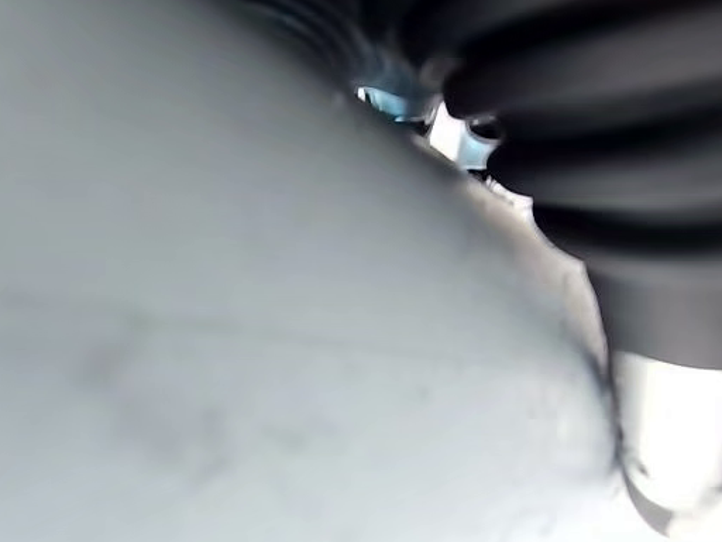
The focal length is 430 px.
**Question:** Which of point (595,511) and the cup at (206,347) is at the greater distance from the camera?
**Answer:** point (595,511)

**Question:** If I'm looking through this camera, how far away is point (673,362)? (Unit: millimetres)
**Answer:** 65 mm

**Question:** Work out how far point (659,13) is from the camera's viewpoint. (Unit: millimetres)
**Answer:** 42 mm

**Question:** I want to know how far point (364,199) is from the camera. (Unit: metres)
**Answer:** 0.055 m

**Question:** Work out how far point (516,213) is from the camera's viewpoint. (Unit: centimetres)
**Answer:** 7.4 cm

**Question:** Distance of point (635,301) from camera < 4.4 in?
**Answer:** yes

